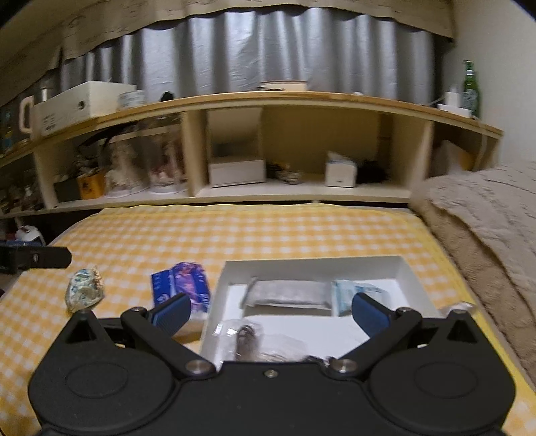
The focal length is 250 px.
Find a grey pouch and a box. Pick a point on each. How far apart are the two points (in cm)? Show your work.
Grey pouch: at (300, 294), depth ≈ 37.9 cm
Box: at (326, 335), depth ≈ 33.1 cm
Offset in the image plane ≈ 6.1 cm
Depth offset = 37.9 - 33.1 = 4.8 cm
Distance = sqrt(offset in the image plane^2 + depth offset^2) = sqrt(6.1^2 + 4.8^2) = 7.8 cm
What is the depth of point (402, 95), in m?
0.803
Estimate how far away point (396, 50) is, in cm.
70.8
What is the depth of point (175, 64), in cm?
77.3
